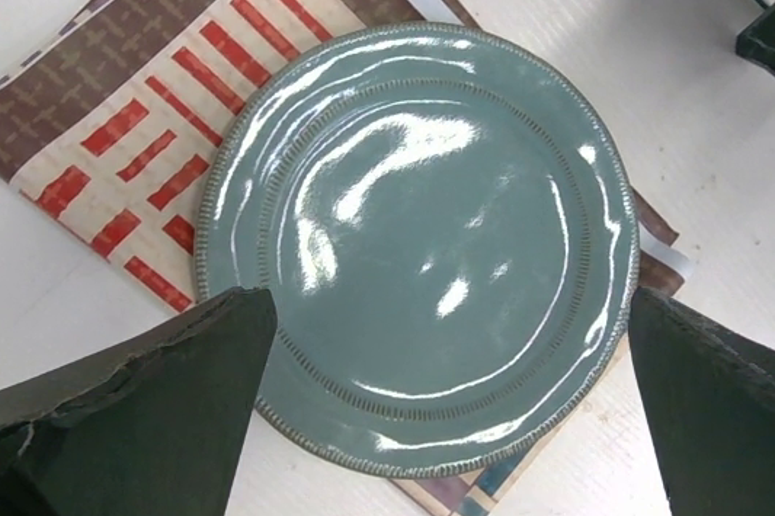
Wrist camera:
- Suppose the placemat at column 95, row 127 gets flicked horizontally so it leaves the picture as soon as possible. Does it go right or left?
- Left.
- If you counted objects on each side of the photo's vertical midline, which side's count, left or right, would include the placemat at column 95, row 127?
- Left.
